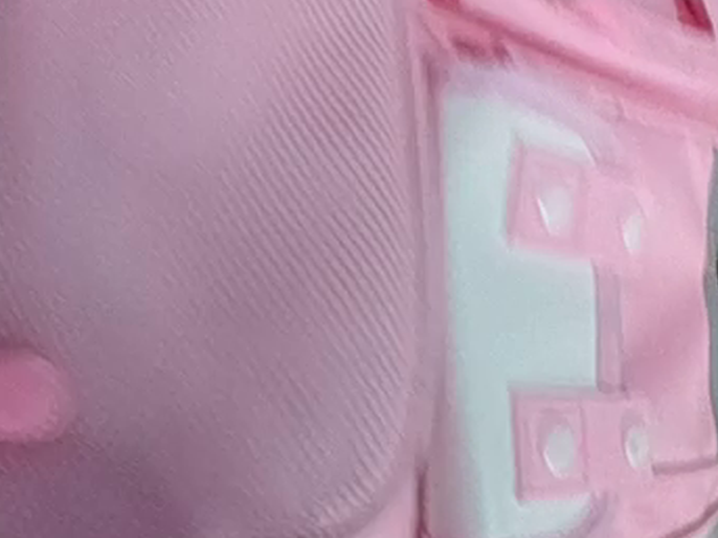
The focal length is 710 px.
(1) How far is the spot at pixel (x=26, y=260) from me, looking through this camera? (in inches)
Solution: 4.5 inches
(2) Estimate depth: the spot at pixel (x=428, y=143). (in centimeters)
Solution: 15.5 centimeters
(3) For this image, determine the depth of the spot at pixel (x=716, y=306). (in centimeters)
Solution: 22.4 centimeters
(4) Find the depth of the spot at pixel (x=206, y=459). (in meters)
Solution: 0.123 meters
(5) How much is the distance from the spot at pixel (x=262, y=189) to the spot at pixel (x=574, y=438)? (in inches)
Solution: 3.8 inches
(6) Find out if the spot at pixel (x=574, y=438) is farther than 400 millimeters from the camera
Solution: no
